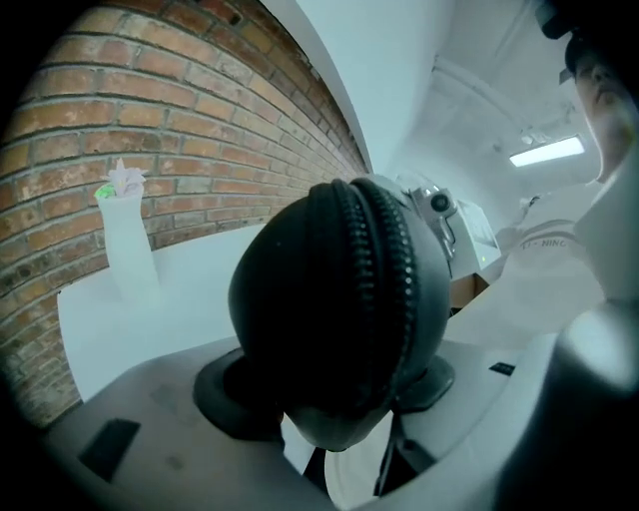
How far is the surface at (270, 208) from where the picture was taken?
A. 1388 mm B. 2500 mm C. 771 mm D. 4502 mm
C
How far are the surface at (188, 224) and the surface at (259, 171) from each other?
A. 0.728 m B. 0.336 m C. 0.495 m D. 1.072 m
B
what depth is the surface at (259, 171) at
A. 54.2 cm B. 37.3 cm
A
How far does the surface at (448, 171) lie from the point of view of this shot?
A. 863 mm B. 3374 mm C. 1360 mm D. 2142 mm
D
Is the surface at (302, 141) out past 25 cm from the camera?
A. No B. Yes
B
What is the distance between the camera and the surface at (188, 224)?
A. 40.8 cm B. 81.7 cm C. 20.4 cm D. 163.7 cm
A
